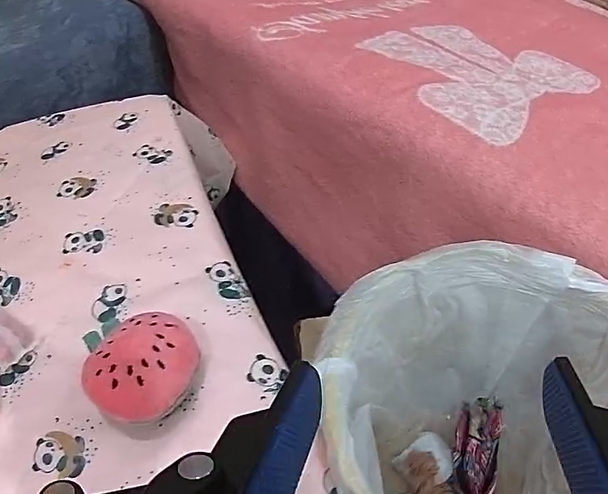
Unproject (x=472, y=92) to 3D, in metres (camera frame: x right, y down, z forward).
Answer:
(0.162, -0.155, 0.458)

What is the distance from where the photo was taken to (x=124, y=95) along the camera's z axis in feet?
2.521

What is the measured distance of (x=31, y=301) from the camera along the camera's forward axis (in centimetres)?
31.5

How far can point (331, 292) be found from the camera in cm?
63.3

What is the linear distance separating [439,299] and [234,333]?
6.12 inches

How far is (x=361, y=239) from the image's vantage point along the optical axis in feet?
1.681

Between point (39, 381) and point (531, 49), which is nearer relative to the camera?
point (39, 381)

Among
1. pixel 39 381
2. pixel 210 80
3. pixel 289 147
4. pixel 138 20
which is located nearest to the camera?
pixel 39 381

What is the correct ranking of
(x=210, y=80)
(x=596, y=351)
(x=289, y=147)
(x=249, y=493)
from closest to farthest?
(x=249, y=493)
(x=596, y=351)
(x=289, y=147)
(x=210, y=80)

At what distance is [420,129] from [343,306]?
0.196 meters

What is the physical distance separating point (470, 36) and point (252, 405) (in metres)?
0.526

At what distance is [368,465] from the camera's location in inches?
9.98

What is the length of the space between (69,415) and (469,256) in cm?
28.8

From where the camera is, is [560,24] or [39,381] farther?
[560,24]

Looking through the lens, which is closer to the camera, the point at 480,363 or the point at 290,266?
the point at 480,363

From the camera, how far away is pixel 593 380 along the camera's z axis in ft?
1.104

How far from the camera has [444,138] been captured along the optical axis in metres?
0.409

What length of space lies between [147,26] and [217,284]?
23.06 inches

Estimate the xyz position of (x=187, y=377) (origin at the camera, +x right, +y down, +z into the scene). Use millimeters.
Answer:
(-66, 69, 260)

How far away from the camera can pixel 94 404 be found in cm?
24.2

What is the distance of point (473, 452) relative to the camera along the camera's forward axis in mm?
433

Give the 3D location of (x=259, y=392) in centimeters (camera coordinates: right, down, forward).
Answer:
(-2.8, 8.3, 28.1)

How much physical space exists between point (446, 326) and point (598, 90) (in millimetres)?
367
